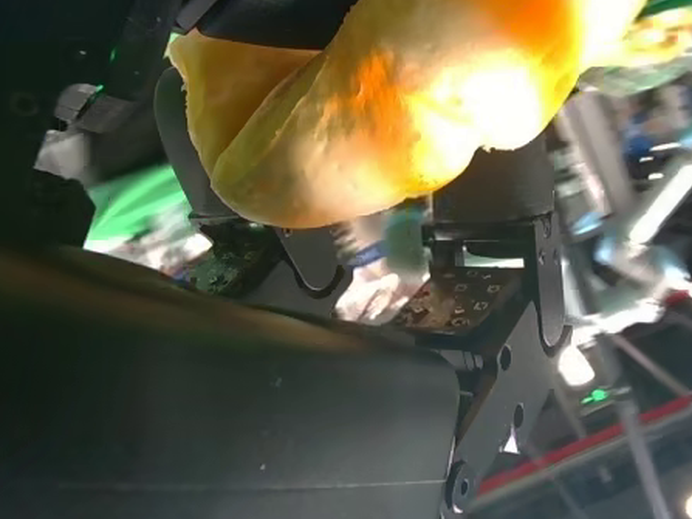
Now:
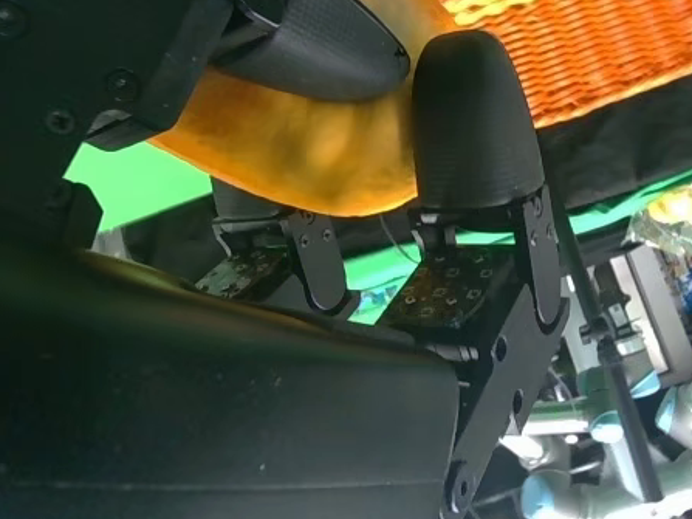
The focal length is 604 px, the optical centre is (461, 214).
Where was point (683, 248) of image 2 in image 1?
[622, 91]
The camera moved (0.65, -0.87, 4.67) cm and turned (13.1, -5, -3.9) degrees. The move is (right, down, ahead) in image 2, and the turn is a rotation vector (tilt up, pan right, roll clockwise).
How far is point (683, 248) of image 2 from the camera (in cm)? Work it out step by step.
Same point in image 1: (622, 91)
Lens distortion: small
Without the rotation = (622, 91) rotated by (-13.1, 5, 3.9) degrees = (680, 242)
Shift in y = 242 − 248 = -6 px, too small to triangulate
Depth by eye ≈ 96.6 cm
